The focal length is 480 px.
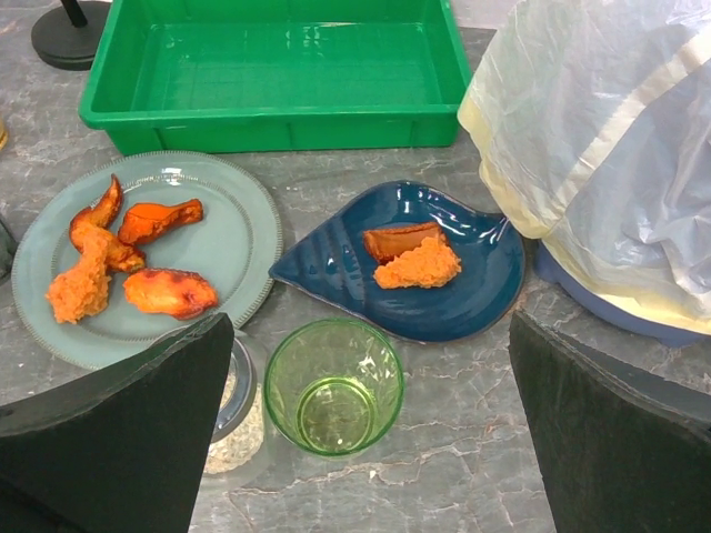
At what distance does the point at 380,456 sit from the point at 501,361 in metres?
0.125

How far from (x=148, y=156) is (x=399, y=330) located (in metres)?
0.295

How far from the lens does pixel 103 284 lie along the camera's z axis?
0.387m

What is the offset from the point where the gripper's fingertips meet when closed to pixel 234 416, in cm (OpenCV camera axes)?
(-7.0, 6.4, 11.3)

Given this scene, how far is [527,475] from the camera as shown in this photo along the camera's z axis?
13.58 inches

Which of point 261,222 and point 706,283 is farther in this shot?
point 261,222

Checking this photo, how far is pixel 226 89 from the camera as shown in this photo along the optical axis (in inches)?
21.47

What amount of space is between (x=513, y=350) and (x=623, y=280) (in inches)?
8.22

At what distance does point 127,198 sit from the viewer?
45.2 centimetres

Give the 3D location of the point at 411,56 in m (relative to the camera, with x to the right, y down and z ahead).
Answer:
(0.069, -0.259, 0.587)

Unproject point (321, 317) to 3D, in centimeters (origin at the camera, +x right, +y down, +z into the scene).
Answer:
(-2.8, 4.2, 40.6)

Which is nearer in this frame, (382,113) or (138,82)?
(382,113)

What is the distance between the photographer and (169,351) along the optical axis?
11.0 cm

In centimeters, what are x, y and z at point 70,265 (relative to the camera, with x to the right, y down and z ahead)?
(-24.1, 0.0, 41.2)

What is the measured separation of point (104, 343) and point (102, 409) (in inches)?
13.02

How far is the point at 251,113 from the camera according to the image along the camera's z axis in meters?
0.440

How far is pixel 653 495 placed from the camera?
0.236ft

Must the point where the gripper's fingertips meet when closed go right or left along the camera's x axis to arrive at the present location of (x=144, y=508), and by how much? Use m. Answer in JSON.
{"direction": "left", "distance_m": 0.046}

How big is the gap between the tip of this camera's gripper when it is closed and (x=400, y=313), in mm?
249

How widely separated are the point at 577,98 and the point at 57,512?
265 mm

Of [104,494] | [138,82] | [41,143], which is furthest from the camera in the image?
[138,82]

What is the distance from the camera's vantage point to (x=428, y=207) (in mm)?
432

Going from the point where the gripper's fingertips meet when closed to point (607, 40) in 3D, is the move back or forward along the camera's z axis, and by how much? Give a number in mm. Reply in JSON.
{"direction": "forward", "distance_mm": 64}

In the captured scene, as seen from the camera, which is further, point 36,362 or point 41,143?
point 41,143

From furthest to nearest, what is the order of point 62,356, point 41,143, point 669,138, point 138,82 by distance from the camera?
point 138,82
point 41,143
point 62,356
point 669,138

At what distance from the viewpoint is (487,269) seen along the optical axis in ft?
1.328

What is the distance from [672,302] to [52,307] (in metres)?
0.444
